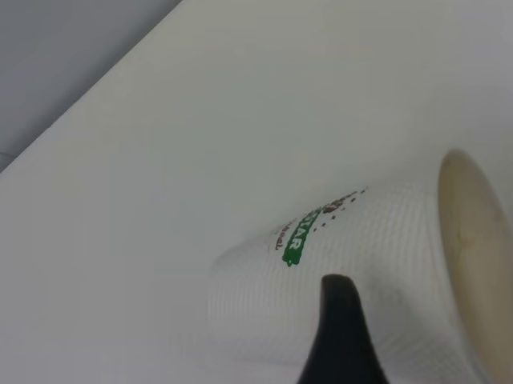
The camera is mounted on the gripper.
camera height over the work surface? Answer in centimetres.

The camera is at 24.4 cm.

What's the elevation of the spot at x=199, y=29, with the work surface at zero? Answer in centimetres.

It's 0.0 cm up.

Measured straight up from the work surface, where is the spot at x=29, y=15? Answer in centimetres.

It's 5.5 cm up.

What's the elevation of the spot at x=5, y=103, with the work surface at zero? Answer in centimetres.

It's 2.0 cm up.

